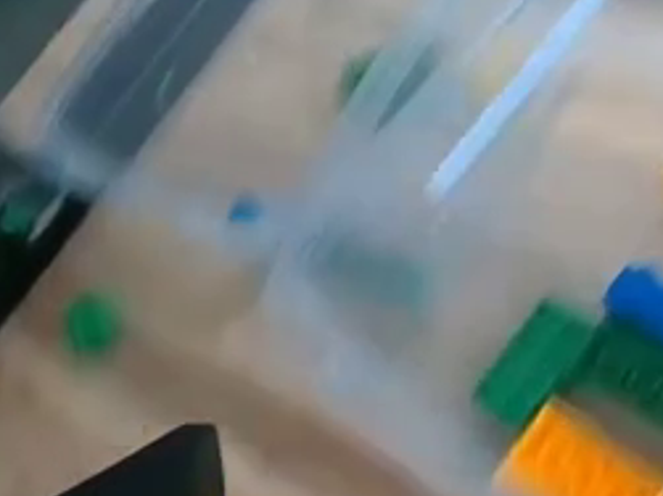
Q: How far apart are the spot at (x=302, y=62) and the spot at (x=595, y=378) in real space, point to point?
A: About 0.32 m.
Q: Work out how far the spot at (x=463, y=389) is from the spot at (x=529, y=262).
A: Roughly 0.08 m in a straight line.
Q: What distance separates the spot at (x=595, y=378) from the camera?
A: Roughly 0.38 m from the viewpoint.
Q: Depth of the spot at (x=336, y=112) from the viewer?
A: The depth is 0.56 m.
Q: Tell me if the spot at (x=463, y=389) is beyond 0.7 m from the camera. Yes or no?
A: No.
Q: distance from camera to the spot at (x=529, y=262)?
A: I'd estimate 0.44 m.
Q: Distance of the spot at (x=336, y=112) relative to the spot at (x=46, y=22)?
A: approx 2.20 m
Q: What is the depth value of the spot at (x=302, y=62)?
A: 0.60 m, roughly.
